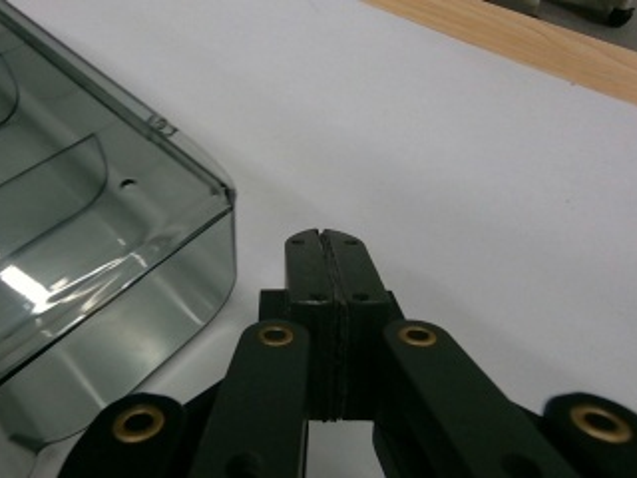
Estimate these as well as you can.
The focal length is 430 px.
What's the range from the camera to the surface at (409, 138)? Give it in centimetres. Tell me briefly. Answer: Depth: 17.8 cm.
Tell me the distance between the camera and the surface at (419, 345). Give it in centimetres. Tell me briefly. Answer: About 7.0 cm from the camera.
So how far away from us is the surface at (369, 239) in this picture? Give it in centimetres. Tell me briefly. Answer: Estimated at 14.6 cm.
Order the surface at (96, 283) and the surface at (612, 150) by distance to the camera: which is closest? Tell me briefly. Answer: The surface at (96, 283), I think.
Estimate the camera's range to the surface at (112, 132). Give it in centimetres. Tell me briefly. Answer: It's roughly 15.7 cm from the lens.
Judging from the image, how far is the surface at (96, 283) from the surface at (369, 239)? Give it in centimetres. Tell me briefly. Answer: The distance is about 8.7 cm.
